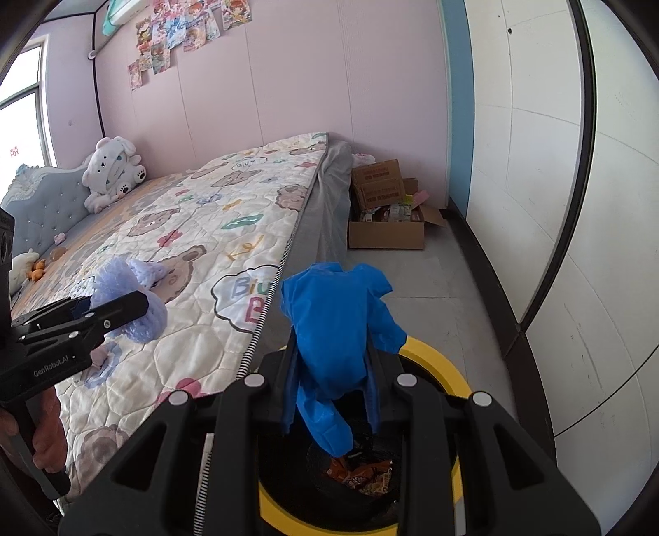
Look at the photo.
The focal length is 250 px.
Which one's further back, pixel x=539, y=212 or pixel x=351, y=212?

pixel x=351, y=212

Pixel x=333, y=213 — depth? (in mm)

799

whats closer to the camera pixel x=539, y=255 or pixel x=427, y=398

pixel x=427, y=398

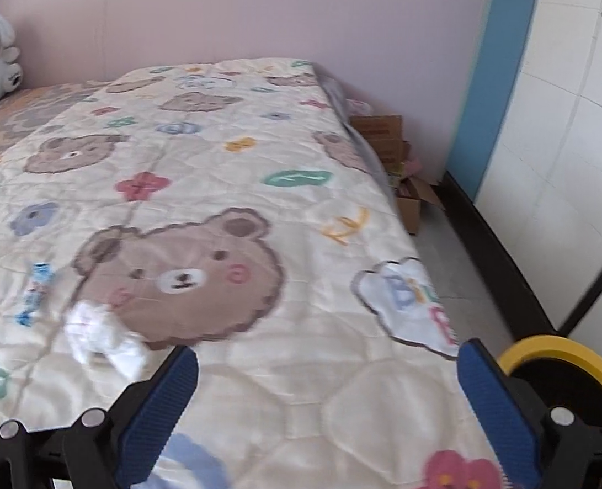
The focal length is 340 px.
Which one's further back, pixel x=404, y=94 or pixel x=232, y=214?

pixel x=404, y=94

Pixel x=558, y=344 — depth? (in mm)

317

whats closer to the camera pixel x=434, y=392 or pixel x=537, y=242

pixel x=434, y=392

